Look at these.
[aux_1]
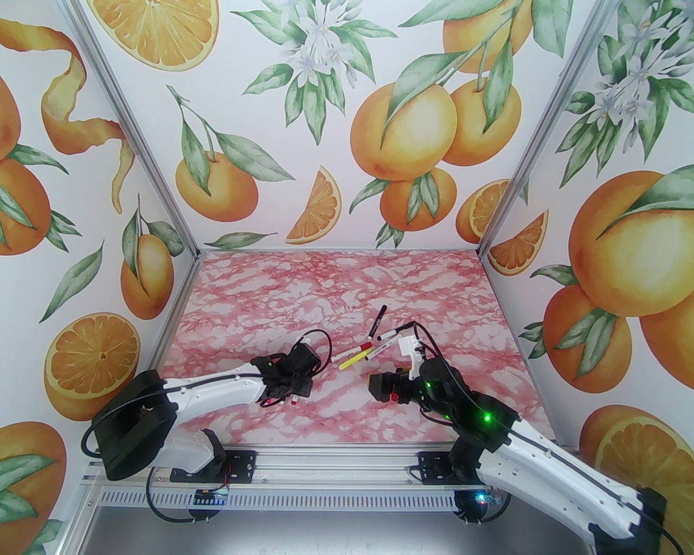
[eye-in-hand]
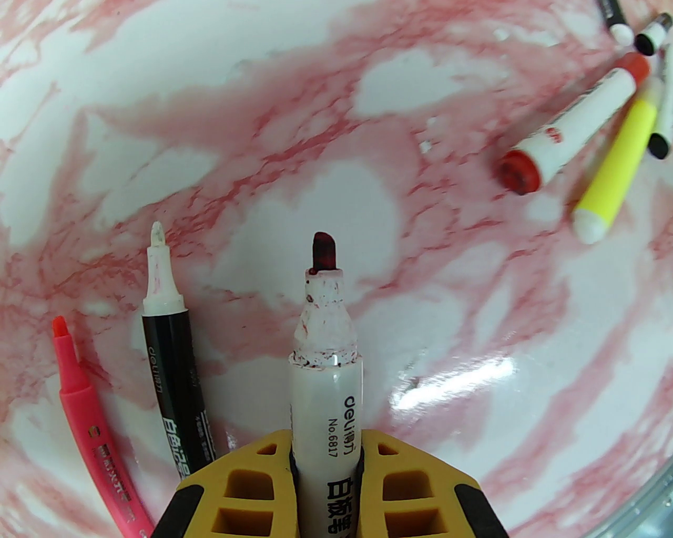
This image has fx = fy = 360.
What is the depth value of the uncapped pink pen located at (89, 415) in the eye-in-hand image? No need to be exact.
9 cm
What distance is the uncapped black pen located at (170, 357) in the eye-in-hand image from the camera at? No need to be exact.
9 cm
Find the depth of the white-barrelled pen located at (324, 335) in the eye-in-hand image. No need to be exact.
7 cm
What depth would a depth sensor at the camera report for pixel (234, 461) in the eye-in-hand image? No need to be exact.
7 cm
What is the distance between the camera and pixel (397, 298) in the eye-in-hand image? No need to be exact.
11 cm
